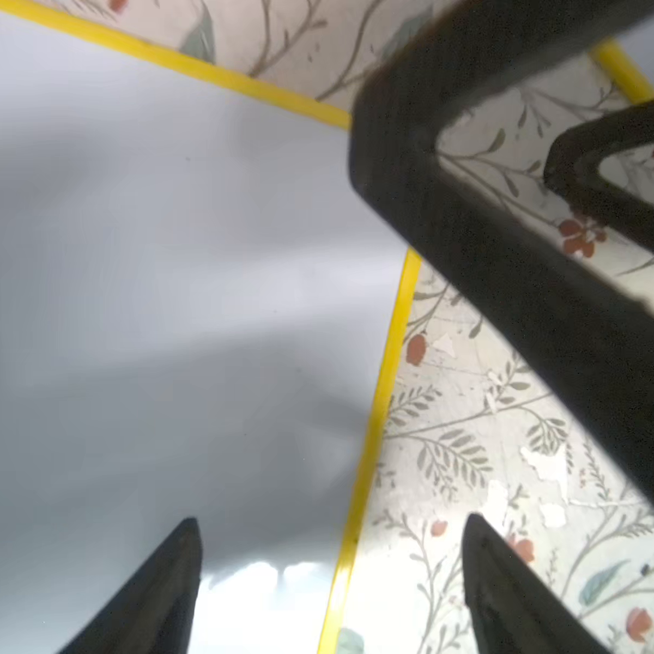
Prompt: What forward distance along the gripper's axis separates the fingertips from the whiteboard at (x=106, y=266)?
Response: Approx. 5.4 centimetres.

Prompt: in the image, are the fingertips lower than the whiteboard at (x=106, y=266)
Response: Yes.

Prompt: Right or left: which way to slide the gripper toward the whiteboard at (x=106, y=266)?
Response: Left.

